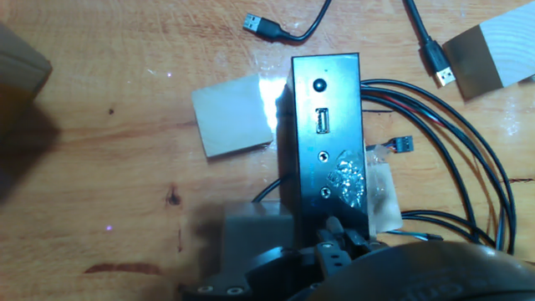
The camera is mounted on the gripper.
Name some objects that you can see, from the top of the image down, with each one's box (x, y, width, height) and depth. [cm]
1. black USB cable: [243, 0, 88, 43], 30.5 cm
2. black USB cable: [404, 0, 52, 86], 30.9 cm
3. wooden block: [444, 2, 91, 97], 27.0 cm
4. cardboard box: [0, 23, 52, 116], 27.4 cm
5. black metal box: [278, 54, 91, 193], 23.3 cm
6. wooden block: [191, 74, 82, 83], 26.2 cm
7. black cable bundle: [361, 79, 156, 175], 31.7 cm

